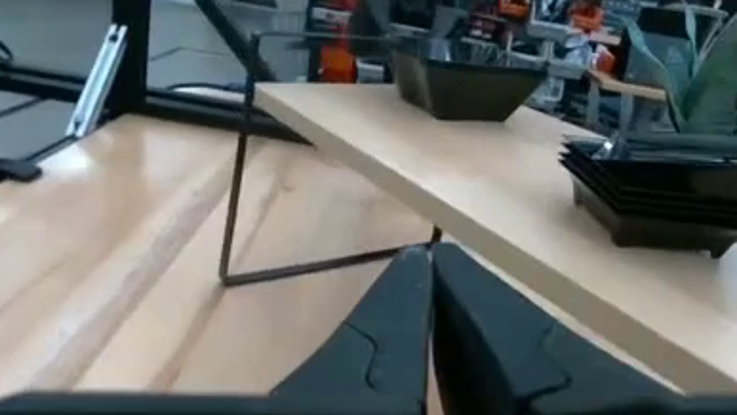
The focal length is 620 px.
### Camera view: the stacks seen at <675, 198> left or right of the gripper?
right

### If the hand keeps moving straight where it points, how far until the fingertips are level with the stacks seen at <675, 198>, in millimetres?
116 millimetres

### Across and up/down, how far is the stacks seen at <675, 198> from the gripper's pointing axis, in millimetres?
right 106 millimetres, down 37 millimetres

